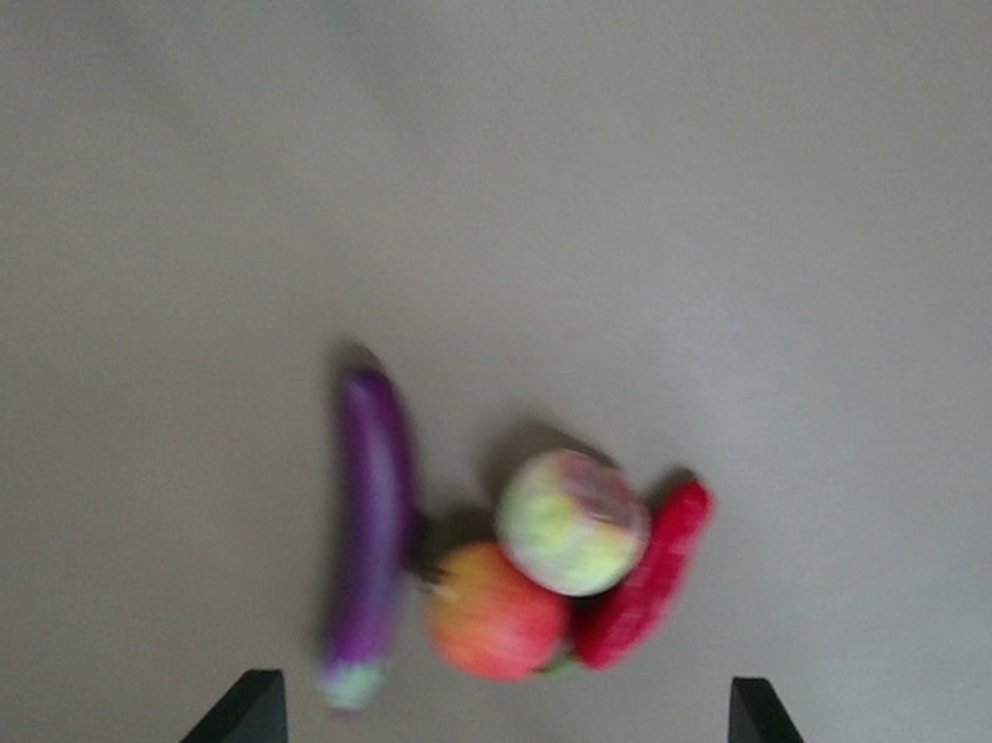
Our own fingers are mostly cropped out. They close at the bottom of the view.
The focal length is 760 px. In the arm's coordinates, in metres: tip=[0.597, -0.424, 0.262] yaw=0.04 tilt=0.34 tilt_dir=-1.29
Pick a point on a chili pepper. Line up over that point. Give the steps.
Chili pepper: pixel (625, 611)
Spot straight below the gripper: (492, 352)
Error right in the picture ≈ 0.066 m
Error up in the picture ≈ -0.143 m
Picture right, in the arm's axes = (cos(yaw), sin(yaw)) = (cos(0.04), sin(0.04)) = (0.999, 0.040)
Picture up, in the arm's axes = (-sin(yaw), cos(yaw)) = (-0.040, 0.999)
Move = error right × picture right + error up × picture up = 0.066 × (0.999, 0.040) + (-0.143) × (-0.040, 0.999) = (0.072, -0.140) m
New position = tip + move = (0.597, -0.424) + (0.072, -0.140) = (0.669, -0.564) m
Length of the move = √(0.072² + (-0.140)²) = 0.157 m
Lined up to begin with (within 0.02 m)? 0.157 ≥ 0.02, so no
